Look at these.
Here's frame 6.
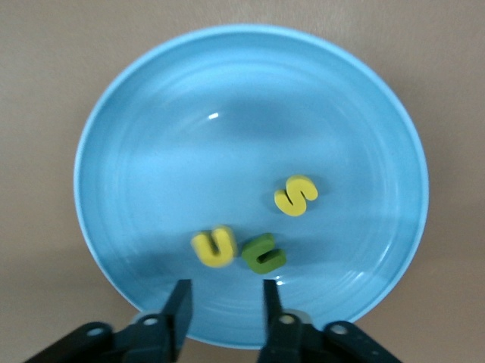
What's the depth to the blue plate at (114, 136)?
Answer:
16.3 centimetres
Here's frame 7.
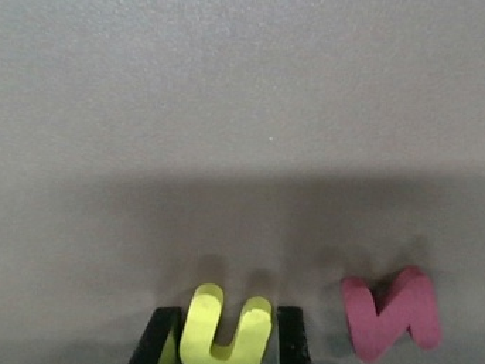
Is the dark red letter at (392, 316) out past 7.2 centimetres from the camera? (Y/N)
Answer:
Y
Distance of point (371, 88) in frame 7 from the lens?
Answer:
14.8 centimetres
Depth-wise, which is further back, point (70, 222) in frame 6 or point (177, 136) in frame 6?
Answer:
point (70, 222) in frame 6
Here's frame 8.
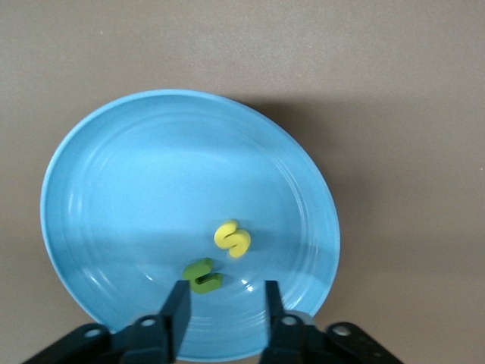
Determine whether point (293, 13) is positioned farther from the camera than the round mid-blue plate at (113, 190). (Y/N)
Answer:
N
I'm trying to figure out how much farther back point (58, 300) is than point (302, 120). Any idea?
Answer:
6.4 centimetres
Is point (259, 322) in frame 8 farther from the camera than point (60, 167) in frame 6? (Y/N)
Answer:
Y
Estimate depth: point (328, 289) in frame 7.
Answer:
16.0 centimetres
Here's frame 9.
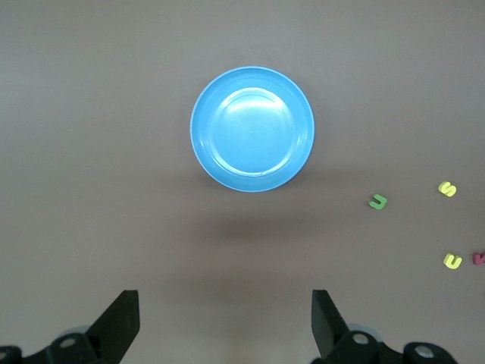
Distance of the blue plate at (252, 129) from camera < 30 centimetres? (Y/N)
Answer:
N
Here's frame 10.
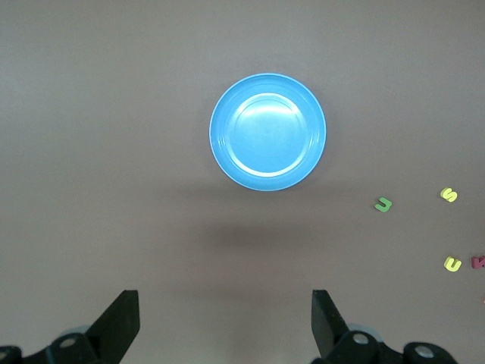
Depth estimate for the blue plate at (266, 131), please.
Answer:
51.4 centimetres
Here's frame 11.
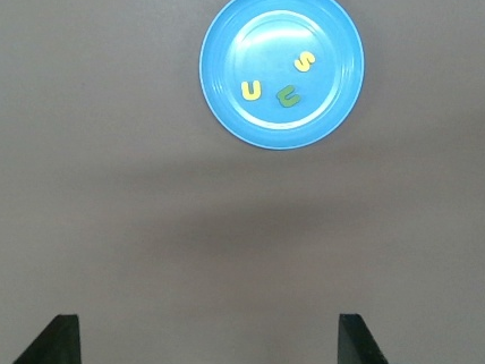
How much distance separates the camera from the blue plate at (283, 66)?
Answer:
53.8 centimetres
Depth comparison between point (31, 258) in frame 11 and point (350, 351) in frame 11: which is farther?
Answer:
point (31, 258) in frame 11
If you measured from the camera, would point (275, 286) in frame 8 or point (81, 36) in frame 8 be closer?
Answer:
point (275, 286) in frame 8
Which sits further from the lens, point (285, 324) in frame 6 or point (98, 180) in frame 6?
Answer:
point (98, 180) in frame 6
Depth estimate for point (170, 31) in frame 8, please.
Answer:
17.4 centimetres
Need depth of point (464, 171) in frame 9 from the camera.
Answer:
48.4 centimetres
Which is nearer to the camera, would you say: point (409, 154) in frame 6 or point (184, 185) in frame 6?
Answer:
point (409, 154) in frame 6
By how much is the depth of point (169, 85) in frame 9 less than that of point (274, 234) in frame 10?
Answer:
7.4 centimetres
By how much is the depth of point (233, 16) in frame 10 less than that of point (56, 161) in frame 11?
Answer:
9.0 centimetres
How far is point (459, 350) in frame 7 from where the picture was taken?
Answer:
16.3 centimetres
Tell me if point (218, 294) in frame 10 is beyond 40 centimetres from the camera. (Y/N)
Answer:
Y
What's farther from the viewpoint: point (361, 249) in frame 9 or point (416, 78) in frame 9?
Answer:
point (361, 249) in frame 9
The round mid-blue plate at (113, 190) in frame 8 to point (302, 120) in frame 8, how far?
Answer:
13.5 centimetres
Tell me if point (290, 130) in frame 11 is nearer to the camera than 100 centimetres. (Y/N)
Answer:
Y
